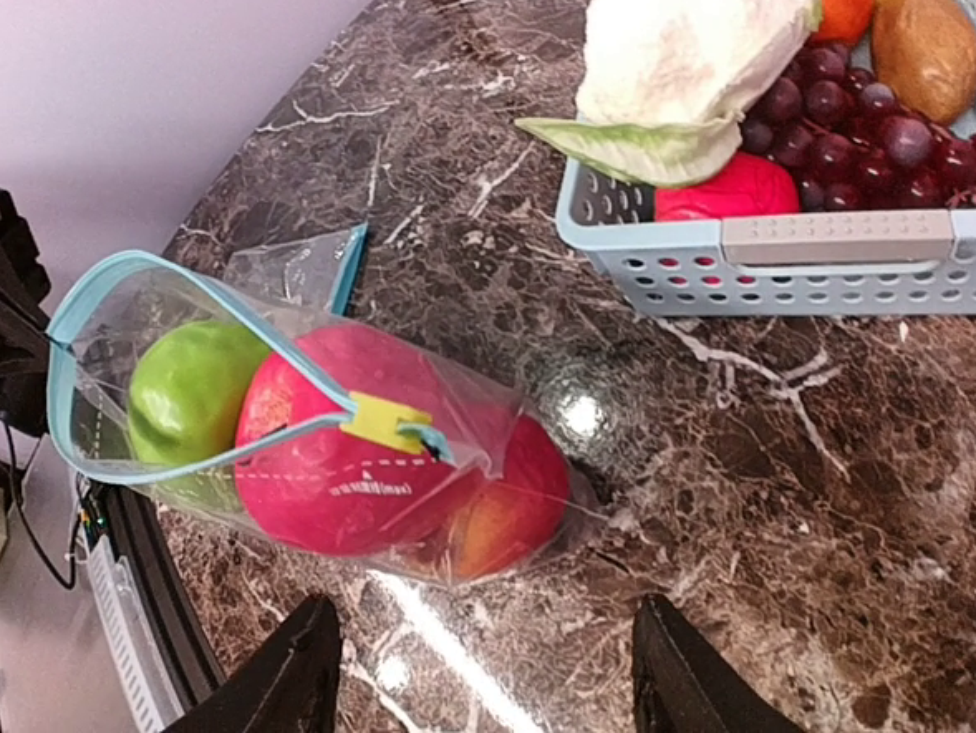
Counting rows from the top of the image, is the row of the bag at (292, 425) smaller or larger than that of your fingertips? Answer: Smaller
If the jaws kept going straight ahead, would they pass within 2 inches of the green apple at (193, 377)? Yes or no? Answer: No
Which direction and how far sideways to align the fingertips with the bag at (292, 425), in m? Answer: Left: 0.053 meters
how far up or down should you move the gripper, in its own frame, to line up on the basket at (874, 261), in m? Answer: Up: 0.042 meters
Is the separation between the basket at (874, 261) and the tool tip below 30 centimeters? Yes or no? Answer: Yes
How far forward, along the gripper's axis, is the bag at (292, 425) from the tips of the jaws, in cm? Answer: 6.0 centimeters
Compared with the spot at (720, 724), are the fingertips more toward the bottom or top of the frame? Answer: Top
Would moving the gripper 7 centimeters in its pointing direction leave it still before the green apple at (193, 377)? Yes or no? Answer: Yes
